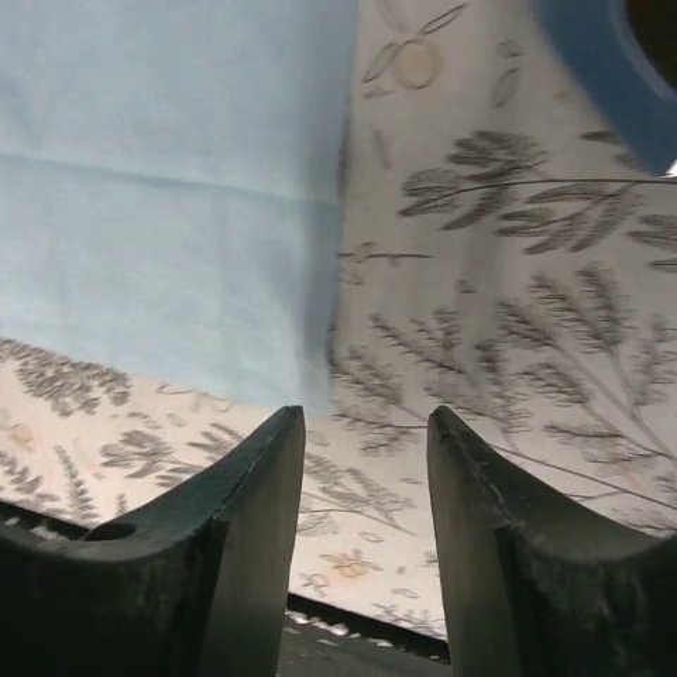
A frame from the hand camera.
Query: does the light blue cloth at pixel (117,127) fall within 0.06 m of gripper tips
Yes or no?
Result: no
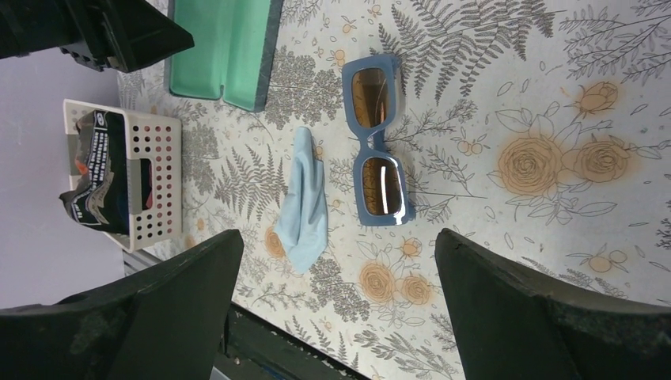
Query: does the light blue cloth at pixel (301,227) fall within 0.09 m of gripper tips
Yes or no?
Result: no
